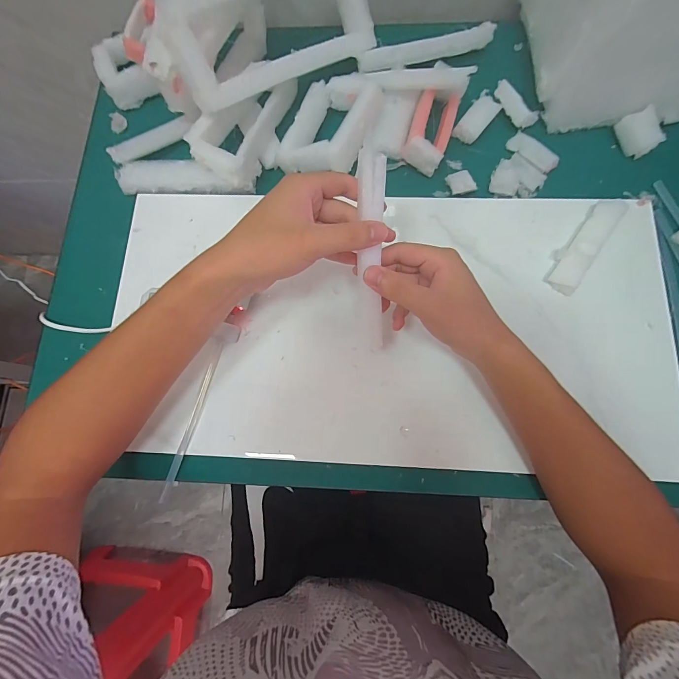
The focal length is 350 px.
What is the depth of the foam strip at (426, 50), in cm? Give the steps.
Opposite edges: (358, 66), (494, 33)
Real size ≈ 17.6 cm
Apparent size = √((494 − 358)² + (66 − 33)²) = 140 px
Depth = focal length × real size / apparent size = 350 × 17.6 / 140 = 44.0 cm
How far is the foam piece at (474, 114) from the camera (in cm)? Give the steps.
Opposite edges: (492, 98), (458, 140)
Real size ≈ 6.6 cm
Apparent size = √((492 − 458)² + (140 − 98)²) = 54 px
Depth = focal length × real size / apparent size = 350 × 6.6 / 54 = 42.8 cm
